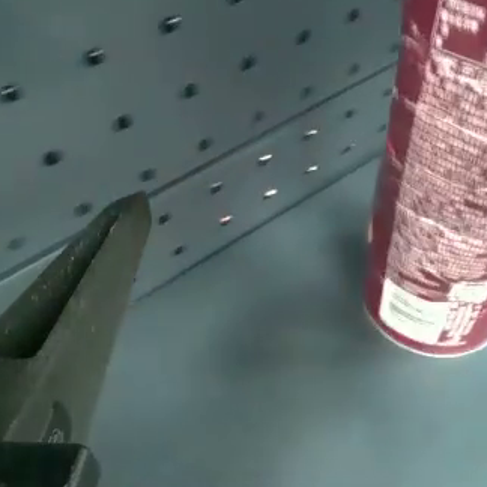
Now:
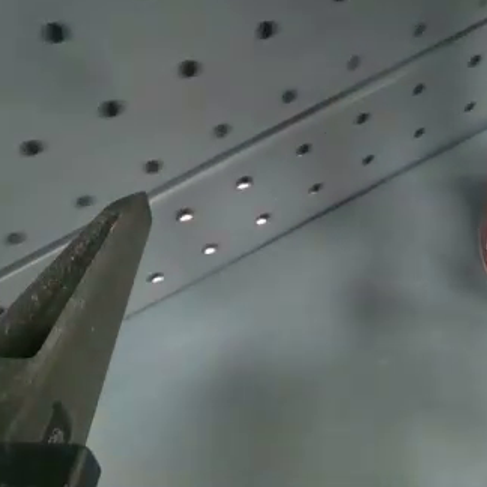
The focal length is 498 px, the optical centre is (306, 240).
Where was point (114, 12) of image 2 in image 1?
[64, 76]
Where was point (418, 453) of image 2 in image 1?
[333, 438]
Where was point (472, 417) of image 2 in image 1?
[373, 402]
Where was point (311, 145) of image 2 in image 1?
[222, 185]
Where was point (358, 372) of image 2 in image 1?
[276, 379]
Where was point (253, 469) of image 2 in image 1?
[191, 478]
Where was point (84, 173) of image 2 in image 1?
[21, 216]
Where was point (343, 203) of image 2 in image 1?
[246, 235]
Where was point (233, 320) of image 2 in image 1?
[156, 348]
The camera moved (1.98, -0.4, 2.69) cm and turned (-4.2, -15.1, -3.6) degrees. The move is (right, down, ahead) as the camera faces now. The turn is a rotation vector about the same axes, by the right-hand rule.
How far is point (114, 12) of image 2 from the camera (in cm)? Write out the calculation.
Match in image 1: (64, 76)
Lens distortion: small
Without the rotation = (64, 76) rotated by (4.2, 15.1, 3.6) degrees = (218, 40)
Shift in x = 218 - 114 = 104 px
Pixels from centre = 218 - 306 = -88 px
Depth = (focal length * move right - pixels from centre * move ahead) / shift = (498 * 1.98 - (-88) * 2.69) / 104 = (986.04 - (-236.72)) / 104 = 1222.76 / 104 = 11.8 cm
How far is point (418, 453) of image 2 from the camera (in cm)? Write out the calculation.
Match in image 1: (333, 438)
Lens distortion: small
Without the rotation = (333, 438) rotated by (4.2, 15.1, 3.6) degrees = (455, 410)
Shift in y = 410 - 453 = -43 px
Pixels from centre = 410 - 240 = 170 px
Depth = (focal length * move down - pixels from centre * move ahead) / shift = (498 * (-0.4) - 170 * 2.69) / (-43) = (-199.2 - 457.3) / (-43) = -656.5 / (-43) = 15.3 cm
